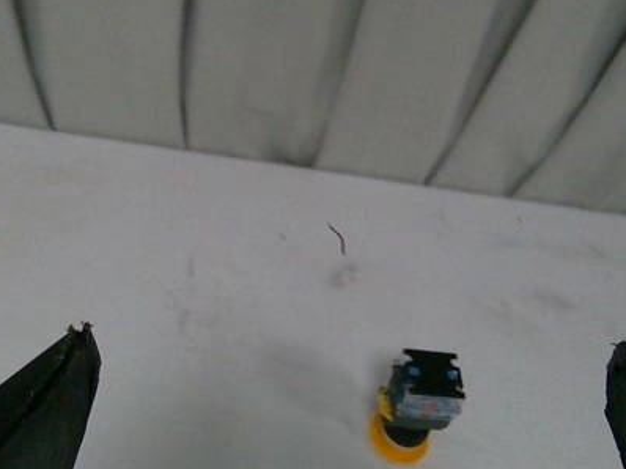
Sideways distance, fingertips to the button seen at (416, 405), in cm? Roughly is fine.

Right 6 centimetres

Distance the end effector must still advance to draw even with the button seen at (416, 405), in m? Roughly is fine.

0.16 metres

